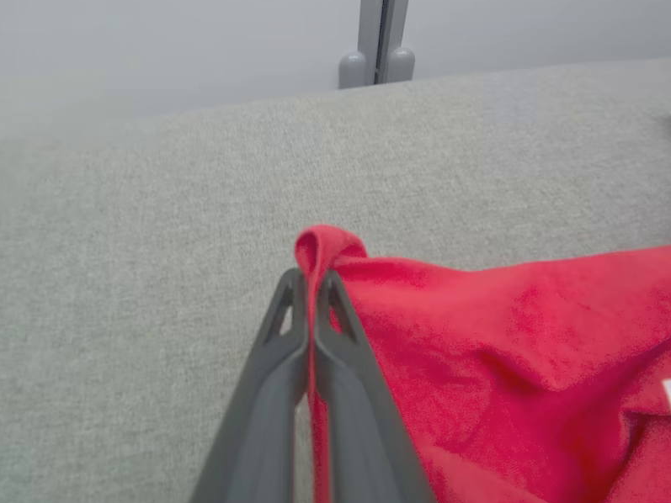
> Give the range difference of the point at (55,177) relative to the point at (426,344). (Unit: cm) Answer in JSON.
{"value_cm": 11.4}
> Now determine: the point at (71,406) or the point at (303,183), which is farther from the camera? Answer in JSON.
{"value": "point at (303,183)"}
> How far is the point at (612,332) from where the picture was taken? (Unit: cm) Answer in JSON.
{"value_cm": 13.0}
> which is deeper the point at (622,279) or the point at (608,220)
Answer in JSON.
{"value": "point at (608,220)"}
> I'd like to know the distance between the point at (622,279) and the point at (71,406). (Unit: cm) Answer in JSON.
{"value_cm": 20.4}
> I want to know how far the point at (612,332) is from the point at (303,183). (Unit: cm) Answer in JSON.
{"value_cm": 15.7}
